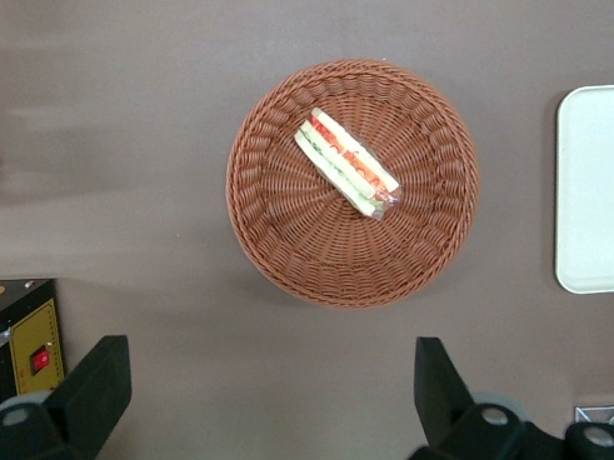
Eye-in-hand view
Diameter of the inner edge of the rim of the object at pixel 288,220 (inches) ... 10.8
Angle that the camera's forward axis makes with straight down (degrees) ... 14
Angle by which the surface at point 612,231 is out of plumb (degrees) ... 90
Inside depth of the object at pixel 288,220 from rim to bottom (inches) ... 1.9
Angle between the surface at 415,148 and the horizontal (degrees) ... 2
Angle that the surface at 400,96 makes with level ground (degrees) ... 62
